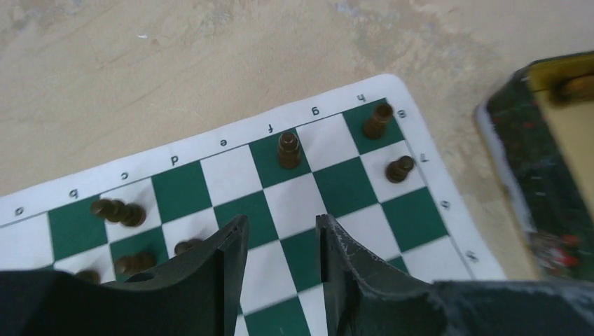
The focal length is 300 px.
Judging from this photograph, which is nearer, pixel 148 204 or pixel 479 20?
pixel 148 204

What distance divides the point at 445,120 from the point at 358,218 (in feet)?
0.338

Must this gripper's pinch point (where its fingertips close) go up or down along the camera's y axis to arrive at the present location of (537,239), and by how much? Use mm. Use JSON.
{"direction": "down", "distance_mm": 19}

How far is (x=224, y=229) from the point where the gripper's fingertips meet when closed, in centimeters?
3.7

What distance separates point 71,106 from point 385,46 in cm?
25.5

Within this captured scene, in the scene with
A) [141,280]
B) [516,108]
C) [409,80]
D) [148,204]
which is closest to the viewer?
[141,280]

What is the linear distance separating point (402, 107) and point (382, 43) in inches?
2.40

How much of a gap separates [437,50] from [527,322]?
0.261 m

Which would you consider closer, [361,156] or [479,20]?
[361,156]

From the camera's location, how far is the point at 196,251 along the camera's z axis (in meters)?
0.095

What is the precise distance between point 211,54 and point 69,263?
184 mm

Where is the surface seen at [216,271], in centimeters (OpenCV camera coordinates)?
(-2.5, 3.0, 8.9)

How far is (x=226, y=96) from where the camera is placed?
9.27 inches

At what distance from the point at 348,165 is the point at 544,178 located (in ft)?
0.390

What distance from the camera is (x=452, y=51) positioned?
0.808 ft

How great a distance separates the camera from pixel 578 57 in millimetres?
184

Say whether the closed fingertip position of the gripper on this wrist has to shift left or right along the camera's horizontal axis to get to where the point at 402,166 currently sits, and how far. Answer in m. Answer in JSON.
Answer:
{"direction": "right", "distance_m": 0.073}

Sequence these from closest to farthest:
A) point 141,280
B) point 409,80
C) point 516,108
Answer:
point 141,280 < point 516,108 < point 409,80

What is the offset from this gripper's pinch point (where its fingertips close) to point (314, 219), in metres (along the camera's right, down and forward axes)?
(0.016, 0.009, 0.060)

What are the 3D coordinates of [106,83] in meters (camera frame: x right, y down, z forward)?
(-0.156, -0.070, 0.239)

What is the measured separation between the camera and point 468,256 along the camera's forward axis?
20.1cm

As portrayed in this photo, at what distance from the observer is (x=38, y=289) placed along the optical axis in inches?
1.28

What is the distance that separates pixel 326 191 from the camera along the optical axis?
0.214 metres

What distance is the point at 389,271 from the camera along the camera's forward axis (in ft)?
0.265

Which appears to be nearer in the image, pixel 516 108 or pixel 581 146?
pixel 516 108

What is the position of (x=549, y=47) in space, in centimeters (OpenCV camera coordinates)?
(20.6, -10.3, 24.7)

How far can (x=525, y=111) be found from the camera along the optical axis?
0.597 ft
